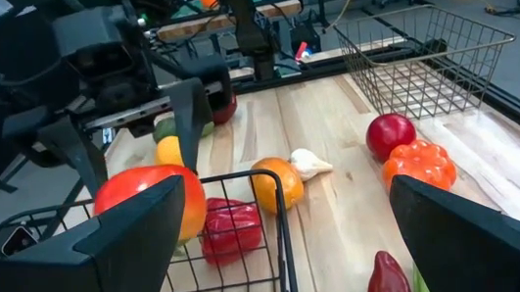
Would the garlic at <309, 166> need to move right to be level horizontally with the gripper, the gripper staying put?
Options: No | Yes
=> No
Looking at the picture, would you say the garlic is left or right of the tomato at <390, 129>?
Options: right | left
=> left
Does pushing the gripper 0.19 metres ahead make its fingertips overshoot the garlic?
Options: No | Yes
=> No
